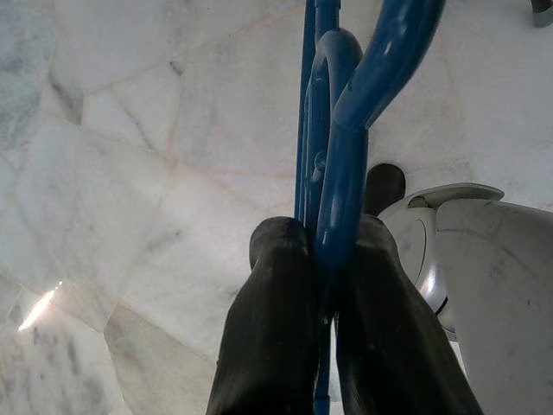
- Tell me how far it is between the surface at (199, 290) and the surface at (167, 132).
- 32.7 cm
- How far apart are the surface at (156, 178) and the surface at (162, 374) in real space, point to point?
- About 41.2 cm, straight-line.
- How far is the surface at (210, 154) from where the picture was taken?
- Maybe 67.3 cm.
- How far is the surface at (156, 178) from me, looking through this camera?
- Looks like 69.8 cm.
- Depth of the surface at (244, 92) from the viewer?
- About 64.3 cm from the camera.
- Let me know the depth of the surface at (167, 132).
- Its depth is about 68.9 cm.
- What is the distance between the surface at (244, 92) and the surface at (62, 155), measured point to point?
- Roughly 42.4 cm.
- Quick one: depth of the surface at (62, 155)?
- Around 74.0 cm.
